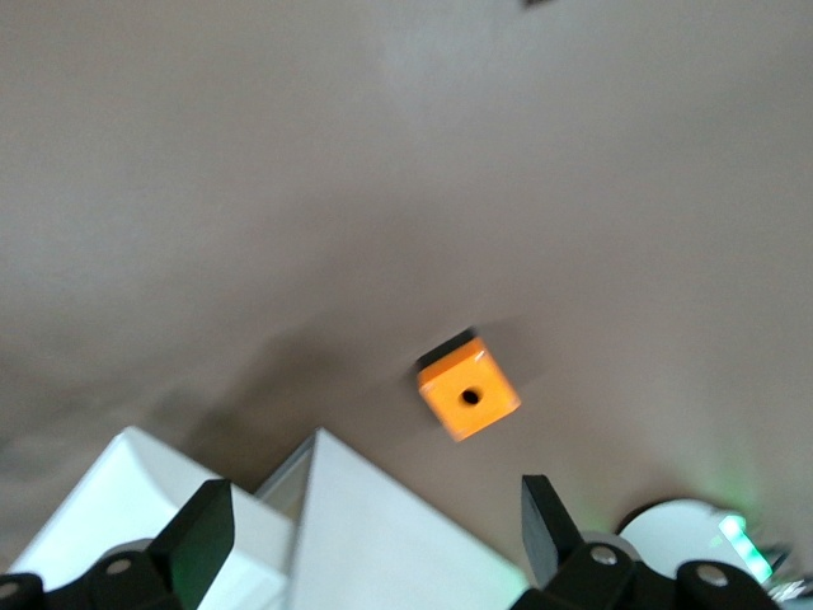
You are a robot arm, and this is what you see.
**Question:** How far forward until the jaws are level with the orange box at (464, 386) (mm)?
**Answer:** 322

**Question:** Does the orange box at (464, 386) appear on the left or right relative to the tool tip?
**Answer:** right

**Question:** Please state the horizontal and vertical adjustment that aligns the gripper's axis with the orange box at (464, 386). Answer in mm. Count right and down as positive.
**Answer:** [69, 58]

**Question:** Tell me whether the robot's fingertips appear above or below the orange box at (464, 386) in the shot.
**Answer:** below

